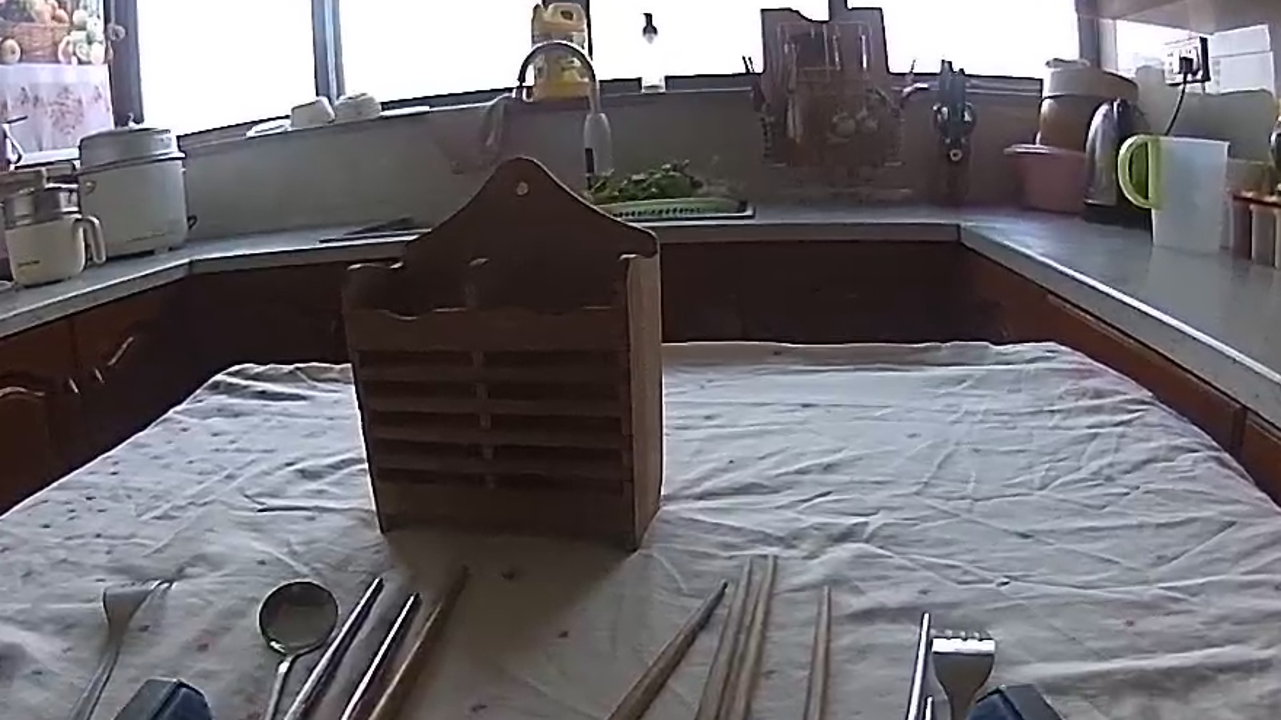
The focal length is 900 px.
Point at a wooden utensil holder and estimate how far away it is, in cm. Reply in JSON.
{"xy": [507, 349], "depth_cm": 41.5}
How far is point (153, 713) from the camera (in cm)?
9.1
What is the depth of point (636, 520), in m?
0.429
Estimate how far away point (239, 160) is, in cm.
214.9
